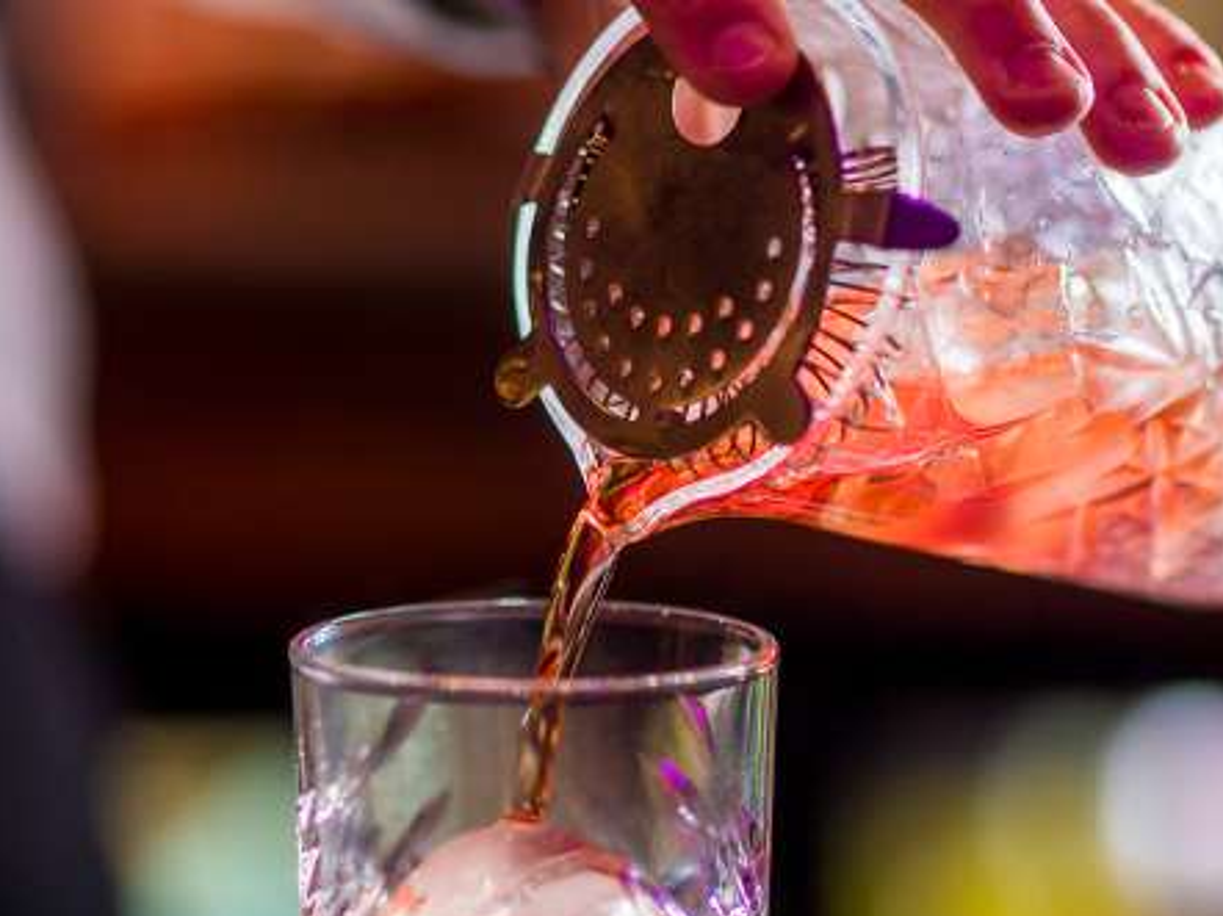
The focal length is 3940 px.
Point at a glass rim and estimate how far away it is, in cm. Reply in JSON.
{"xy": [532, 687], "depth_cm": 67.9}
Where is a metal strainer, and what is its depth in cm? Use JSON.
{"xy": [690, 258], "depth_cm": 70.7}
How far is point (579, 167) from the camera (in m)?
0.728
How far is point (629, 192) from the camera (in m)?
0.719
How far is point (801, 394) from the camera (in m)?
0.686
